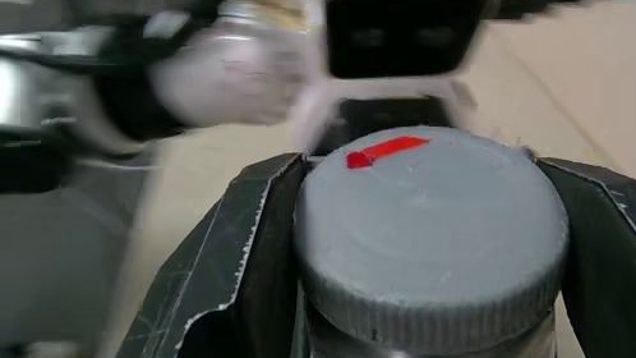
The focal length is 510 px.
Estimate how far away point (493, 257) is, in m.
0.075
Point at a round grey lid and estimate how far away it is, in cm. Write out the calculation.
Location: (432, 244)
Endpoints: (295, 240), (567, 240)
Span in the image = 567 − 295 = 272 px
Real span ≈ 4.2 cm
Distance from the camera = focal length × real span / span in the image = 510 × 4.2 / 272 = 7.9 cm
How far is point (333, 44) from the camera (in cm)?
13.2
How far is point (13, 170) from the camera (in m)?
0.235
